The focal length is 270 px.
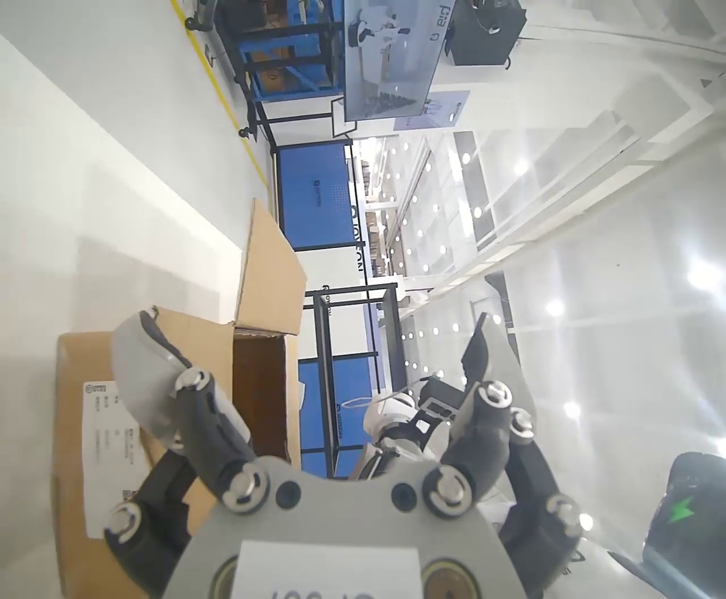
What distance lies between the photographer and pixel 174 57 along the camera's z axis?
1.494 m

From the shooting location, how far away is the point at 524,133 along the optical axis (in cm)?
405.2

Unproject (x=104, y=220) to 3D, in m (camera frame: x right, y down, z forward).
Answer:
(-0.260, -0.090, 0.278)

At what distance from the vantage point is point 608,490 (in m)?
3.403

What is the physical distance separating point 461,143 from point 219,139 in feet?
14.062

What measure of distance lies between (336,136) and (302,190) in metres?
0.791

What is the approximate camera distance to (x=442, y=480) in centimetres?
5.6

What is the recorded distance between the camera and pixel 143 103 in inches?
48.77

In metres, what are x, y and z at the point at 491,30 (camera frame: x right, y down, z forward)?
(1.426, -2.696, 2.454)

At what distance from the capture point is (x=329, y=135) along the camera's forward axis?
352.2cm

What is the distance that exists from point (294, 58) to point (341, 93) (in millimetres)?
665

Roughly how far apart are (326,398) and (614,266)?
4.805 m

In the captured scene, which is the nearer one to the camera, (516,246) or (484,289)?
(516,246)

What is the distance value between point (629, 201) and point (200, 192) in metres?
5.428

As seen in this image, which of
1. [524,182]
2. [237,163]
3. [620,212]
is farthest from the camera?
[524,182]

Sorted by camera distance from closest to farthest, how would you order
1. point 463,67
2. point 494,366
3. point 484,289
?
point 494,366 → point 463,67 → point 484,289

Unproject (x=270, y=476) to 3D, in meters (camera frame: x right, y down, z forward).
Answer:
(-0.017, 0.038, 0.059)

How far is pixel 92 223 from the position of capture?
0.262 m

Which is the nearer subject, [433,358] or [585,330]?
[585,330]

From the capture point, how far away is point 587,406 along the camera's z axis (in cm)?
382.0

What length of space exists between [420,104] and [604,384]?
4.436 m

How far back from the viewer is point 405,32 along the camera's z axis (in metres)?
2.156
